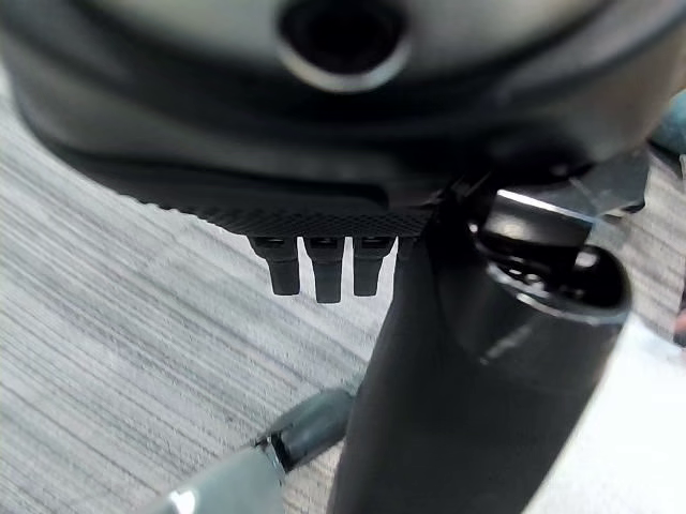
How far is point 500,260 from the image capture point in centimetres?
6.3

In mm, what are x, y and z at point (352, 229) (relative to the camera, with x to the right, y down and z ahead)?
(-2, -10, 84)

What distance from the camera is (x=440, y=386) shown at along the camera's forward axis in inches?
2.91

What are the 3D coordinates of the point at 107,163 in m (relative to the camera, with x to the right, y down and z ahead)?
(-0.044, -0.019, 0.057)

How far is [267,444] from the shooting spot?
396 millimetres

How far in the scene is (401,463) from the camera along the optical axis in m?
0.087

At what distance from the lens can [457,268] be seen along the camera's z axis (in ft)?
0.219

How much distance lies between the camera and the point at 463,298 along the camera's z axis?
66mm

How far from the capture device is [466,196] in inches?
2.61

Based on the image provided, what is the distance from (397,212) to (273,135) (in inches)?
1.24

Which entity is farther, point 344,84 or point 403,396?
point 403,396

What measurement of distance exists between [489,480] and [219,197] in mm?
89

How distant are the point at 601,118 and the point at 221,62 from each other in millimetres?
61

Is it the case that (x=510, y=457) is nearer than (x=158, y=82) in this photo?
No

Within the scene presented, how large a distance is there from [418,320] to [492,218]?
0.095 ft

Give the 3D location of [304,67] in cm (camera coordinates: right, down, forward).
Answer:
(-0.8, -2.8, 4.6)

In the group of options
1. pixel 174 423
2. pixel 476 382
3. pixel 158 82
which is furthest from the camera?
pixel 174 423

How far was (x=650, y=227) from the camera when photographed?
59.8cm

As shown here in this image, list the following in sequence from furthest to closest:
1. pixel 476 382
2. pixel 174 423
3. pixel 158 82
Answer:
pixel 174 423, pixel 476 382, pixel 158 82

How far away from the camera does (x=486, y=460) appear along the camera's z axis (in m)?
0.076

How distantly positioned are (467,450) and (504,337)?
0.107 feet

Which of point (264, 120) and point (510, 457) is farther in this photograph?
point (510, 457)
